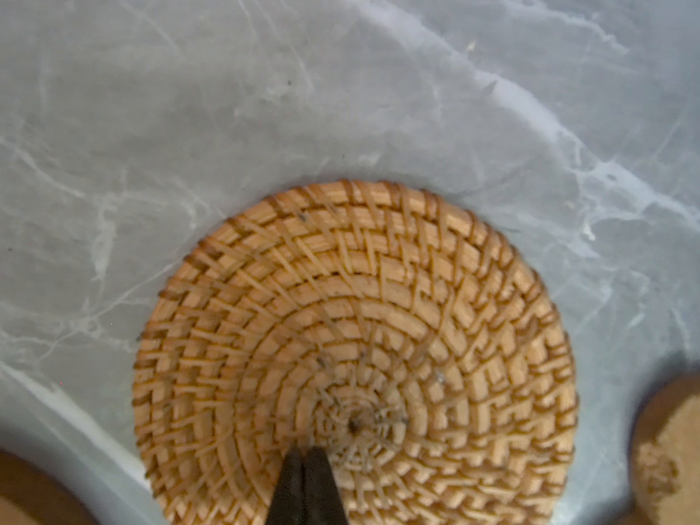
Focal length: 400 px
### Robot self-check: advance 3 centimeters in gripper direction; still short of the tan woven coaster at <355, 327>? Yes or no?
no

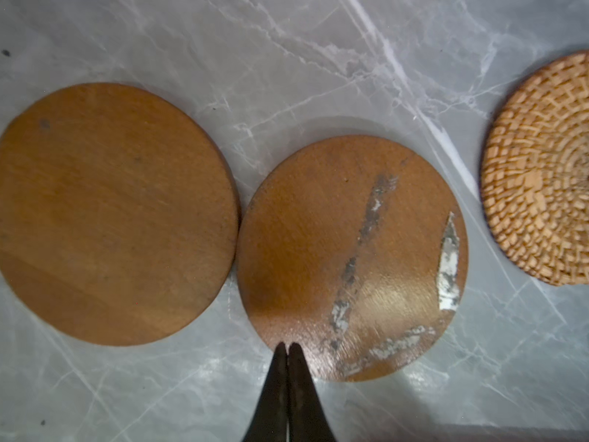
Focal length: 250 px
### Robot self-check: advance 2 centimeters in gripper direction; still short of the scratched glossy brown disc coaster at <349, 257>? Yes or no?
yes

